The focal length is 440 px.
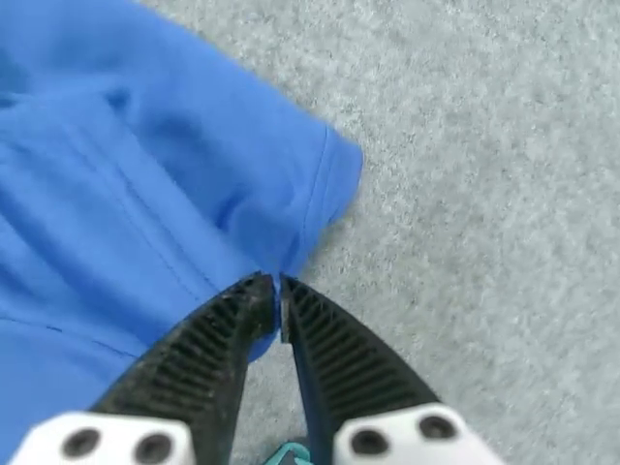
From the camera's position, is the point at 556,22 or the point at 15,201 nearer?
the point at 15,201

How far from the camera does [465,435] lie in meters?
0.07

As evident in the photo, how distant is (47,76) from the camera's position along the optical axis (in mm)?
175

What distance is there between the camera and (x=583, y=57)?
285 millimetres

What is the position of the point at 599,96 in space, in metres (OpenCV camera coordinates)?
(0.195, -0.085, 0.291)

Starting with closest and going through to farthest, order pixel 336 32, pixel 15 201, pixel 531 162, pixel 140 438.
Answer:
pixel 140 438 → pixel 15 201 → pixel 336 32 → pixel 531 162

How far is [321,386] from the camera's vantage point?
92mm

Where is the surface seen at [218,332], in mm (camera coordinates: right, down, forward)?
(-20, 25, 104)

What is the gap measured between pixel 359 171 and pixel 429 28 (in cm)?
9.6

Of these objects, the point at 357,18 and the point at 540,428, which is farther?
the point at 540,428

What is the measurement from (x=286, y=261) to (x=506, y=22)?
200 millimetres

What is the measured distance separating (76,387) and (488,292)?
22.8cm

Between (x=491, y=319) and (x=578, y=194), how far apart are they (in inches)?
4.13

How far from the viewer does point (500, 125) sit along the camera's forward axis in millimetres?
271

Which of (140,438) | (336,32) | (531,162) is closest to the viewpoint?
(140,438)

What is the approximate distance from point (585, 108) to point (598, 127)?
0.054 feet

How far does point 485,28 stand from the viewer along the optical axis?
0.860 feet

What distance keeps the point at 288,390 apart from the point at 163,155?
0.440ft

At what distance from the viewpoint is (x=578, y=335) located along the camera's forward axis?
29.9 centimetres

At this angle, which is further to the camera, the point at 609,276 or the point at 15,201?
the point at 609,276

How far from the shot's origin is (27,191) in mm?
172

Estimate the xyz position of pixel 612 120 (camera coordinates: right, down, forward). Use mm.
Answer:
(207, -70, 295)

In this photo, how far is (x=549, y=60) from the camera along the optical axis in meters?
0.28
